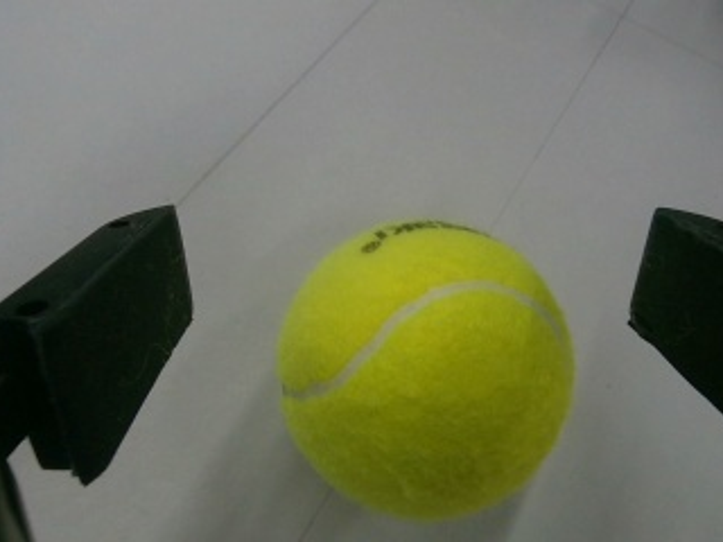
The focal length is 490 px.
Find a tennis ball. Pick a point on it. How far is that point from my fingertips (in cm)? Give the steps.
Where the fingertips would meet: pixel (401, 249), depth ~ 10.8 cm
Tennis ball: pixel (423, 369), depth ~ 8.4 cm
Ahead = object depth - fingertip depth = 8.4 - 10.8 = -2.4 cm
Right of the fingertips ~ 0.3 cm
Down from the fingertips ~ 2.1 cm
Distance = sqrt(ahead**2 + right**2 + down**2) = sqrt((-2.4)**2 + 0.3**2 + 2.1**2) = 3.2 cm
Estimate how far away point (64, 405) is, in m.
0.06
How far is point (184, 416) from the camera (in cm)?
13.7
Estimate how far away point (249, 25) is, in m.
0.20
